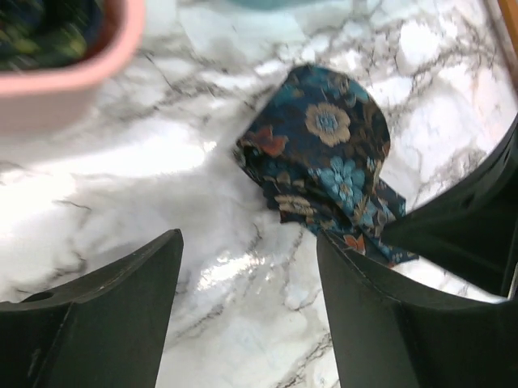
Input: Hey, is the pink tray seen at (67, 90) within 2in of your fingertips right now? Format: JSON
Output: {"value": false}
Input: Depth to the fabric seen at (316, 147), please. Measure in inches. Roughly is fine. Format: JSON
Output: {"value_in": 7}
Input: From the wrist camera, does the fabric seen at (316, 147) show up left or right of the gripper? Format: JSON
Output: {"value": "right"}
